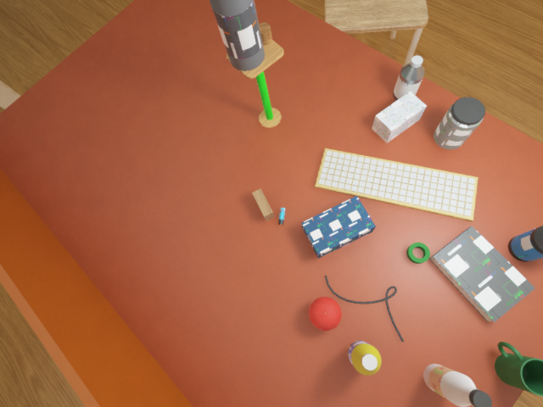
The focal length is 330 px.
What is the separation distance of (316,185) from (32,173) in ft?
3.196

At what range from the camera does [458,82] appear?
1.793m

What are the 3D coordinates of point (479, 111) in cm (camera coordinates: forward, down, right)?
(83.5, -23.5, 53.2)

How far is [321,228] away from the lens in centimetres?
87.5

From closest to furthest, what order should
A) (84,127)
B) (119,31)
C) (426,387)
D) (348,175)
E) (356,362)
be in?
(356,362) < (426,387) < (348,175) < (84,127) < (119,31)

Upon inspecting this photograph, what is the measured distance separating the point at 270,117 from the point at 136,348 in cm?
77.0

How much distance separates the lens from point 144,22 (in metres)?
1.301

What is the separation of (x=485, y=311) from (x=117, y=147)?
1184 mm

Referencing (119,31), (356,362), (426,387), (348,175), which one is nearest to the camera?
(356,362)

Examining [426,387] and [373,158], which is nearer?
[426,387]

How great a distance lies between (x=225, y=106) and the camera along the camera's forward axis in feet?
3.669

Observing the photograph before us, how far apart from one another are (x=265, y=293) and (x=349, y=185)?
15.32 inches

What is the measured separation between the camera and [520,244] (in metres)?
0.803

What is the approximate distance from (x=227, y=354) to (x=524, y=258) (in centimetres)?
79.1

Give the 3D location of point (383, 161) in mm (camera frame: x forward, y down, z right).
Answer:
(963, -124, 331)

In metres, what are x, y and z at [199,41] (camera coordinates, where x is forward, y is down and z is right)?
(1.229, -0.607, -0.269)

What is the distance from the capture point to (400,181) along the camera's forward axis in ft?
3.065

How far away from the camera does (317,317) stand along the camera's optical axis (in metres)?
0.795

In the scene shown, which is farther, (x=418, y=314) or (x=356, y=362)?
(x=418, y=314)

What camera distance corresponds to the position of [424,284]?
2.799 feet

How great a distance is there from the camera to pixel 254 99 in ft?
3.648

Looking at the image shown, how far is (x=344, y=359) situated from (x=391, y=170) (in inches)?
20.96
